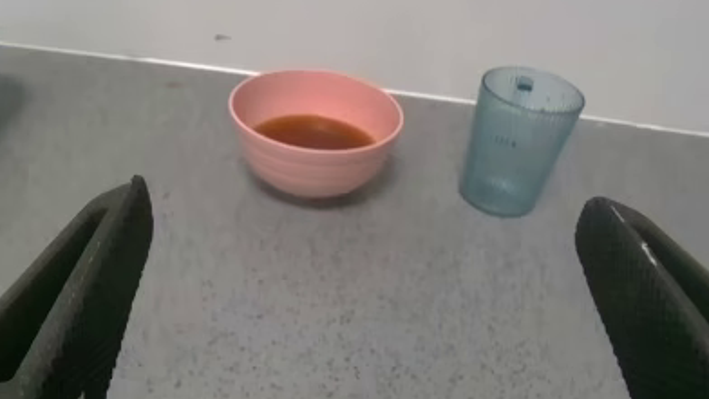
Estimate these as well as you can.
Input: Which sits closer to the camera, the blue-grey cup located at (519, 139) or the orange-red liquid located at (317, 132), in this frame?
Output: the blue-grey cup
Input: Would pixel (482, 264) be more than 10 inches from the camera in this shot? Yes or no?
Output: yes
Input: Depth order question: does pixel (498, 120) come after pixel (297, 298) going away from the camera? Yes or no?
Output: yes
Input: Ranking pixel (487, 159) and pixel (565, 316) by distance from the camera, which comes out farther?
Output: pixel (487, 159)
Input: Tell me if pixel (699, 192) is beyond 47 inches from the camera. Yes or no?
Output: no
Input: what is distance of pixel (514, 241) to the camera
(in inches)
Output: about 20.0 inches
